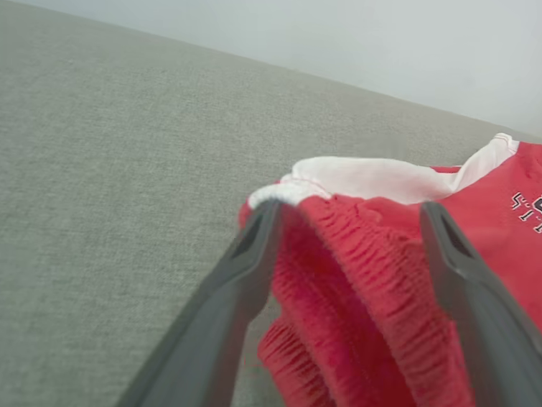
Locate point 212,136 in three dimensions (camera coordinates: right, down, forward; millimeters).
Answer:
(-37, -44, 236)

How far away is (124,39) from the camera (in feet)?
1.047

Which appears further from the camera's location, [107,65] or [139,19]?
[139,19]

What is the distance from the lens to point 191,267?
16.8 centimetres

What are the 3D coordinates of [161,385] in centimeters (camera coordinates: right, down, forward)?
(-1.8, 3.0, 6.0)

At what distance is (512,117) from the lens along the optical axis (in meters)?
0.617

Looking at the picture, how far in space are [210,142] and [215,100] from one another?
5.6cm

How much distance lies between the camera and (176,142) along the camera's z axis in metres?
0.225

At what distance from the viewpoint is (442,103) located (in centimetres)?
59.6

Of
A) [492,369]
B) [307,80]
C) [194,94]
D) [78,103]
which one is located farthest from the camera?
[307,80]

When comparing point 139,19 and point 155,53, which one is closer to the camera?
point 155,53

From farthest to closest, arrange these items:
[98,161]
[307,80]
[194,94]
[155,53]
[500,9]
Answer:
1. [500,9]
2. [307,80]
3. [155,53]
4. [194,94]
5. [98,161]

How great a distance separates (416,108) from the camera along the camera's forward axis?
37.4 cm

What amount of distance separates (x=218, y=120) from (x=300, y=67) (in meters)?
0.352

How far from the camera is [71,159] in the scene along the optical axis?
0.653ft

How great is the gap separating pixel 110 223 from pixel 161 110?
100 millimetres

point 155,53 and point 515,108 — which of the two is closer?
point 155,53

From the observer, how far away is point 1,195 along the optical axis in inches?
6.95

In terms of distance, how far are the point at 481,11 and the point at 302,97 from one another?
0.409 metres

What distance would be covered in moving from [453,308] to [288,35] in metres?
0.529

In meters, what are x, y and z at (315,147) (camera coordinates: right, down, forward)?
(0.033, -0.042, 0.254)

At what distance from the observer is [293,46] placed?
533mm

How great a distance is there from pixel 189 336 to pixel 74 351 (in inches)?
3.76
